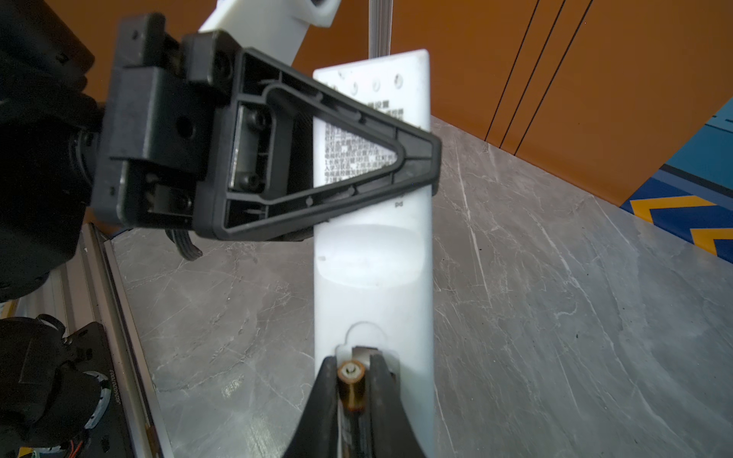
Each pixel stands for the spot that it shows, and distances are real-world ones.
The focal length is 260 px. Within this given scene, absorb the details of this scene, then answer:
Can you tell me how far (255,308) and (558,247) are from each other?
0.474m

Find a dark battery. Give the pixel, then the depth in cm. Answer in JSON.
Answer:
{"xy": [352, 380], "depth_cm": 8.8}

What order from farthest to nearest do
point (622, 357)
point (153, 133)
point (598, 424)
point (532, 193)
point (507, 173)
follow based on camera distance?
point (507, 173), point (532, 193), point (622, 357), point (598, 424), point (153, 133)

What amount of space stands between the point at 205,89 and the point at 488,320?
1.247 feet

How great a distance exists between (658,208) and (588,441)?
40.2 cm

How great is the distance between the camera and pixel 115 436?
0.902 feet

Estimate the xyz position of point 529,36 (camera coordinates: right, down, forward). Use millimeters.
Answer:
(308, -310, 460)

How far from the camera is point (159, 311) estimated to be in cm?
36.6

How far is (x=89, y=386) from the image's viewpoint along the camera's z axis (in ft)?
0.930

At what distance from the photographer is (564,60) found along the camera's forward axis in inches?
17.30

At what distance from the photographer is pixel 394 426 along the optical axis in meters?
0.063

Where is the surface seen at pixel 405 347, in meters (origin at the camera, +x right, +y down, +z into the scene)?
(0.017, 0.043, 0.093)

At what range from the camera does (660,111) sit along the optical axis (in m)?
0.387

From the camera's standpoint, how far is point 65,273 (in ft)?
1.343

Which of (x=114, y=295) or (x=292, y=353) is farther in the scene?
(x=114, y=295)

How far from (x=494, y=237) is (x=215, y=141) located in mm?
435

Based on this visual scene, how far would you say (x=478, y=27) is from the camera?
20.15 inches

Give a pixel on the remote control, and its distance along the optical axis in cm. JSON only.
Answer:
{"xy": [373, 258], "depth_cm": 9.9}
